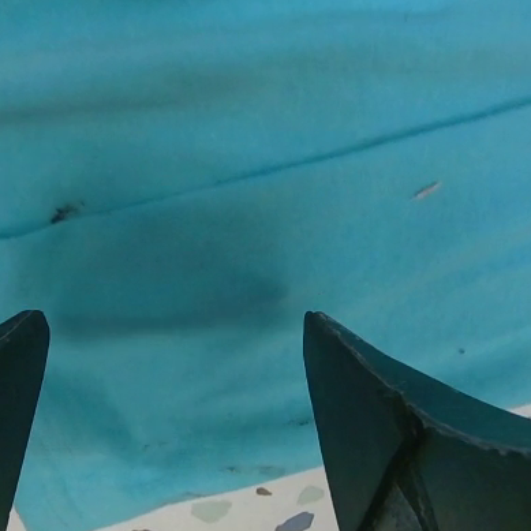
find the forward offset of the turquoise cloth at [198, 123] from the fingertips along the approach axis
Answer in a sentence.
Ignoring sideways offset, the turquoise cloth at [198, 123] is ahead of the fingertips along the gripper's axis by 1.8 in.
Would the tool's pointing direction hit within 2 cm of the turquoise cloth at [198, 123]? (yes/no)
No
